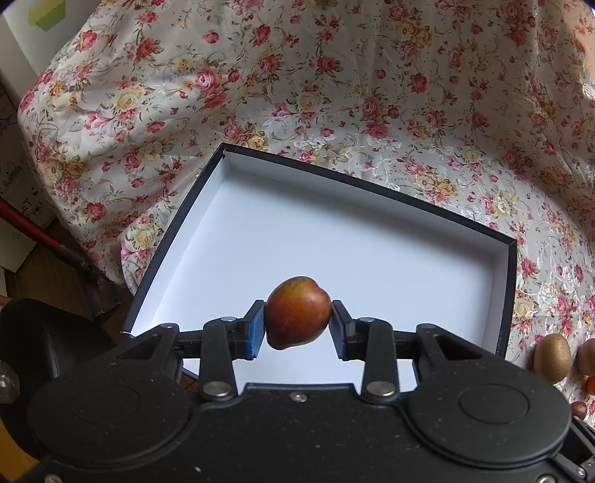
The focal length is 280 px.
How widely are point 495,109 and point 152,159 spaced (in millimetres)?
443

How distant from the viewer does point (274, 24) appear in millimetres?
225

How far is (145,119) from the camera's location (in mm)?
212

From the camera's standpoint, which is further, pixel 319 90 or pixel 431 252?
pixel 319 90

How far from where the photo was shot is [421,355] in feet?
0.268

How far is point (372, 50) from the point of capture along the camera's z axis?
0.265 metres

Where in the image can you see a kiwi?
(552,356)

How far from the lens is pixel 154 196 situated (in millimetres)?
292

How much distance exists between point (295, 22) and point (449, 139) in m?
0.249

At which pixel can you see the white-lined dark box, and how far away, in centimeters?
(324, 237), 26.6 centimeters

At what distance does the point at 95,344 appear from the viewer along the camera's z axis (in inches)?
18.95

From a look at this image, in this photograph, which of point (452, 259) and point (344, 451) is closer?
point (344, 451)

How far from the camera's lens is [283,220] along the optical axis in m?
0.275

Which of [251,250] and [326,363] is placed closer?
[326,363]

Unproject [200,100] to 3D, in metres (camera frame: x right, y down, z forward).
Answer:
(-0.097, -0.139, 0.235)

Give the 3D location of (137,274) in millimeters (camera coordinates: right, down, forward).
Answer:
(-184, 37, 273)

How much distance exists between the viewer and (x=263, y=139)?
0.313 meters

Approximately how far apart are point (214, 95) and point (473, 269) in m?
0.319

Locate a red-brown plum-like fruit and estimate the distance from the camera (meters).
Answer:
(298, 311), 0.119 meters

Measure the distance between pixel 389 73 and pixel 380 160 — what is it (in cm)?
11.3
